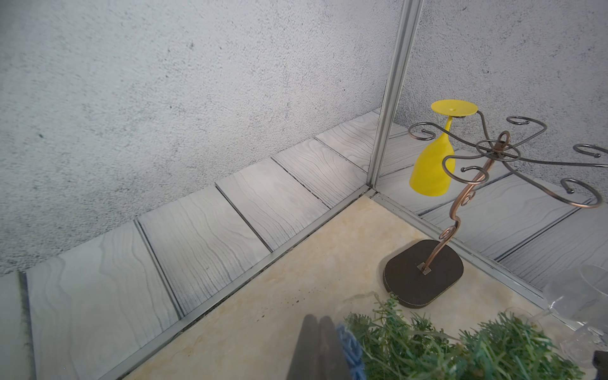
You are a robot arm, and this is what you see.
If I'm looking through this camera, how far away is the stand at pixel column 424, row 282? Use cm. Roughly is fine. 49
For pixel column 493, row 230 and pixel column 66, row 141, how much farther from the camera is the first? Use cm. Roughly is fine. 24
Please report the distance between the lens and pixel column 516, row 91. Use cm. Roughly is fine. 45
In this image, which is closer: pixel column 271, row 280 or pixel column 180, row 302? pixel column 180, row 302
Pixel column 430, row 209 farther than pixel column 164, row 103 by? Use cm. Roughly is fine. 27
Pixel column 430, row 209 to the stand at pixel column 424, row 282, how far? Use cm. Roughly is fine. 24
